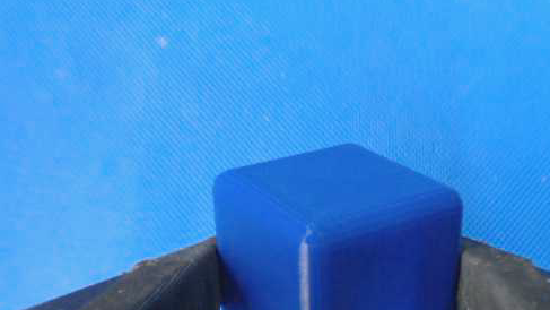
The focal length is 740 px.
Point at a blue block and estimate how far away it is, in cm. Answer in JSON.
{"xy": [335, 268], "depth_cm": 10.7}
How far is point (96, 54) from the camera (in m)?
0.229
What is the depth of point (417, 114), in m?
0.221
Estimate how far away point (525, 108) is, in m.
0.220
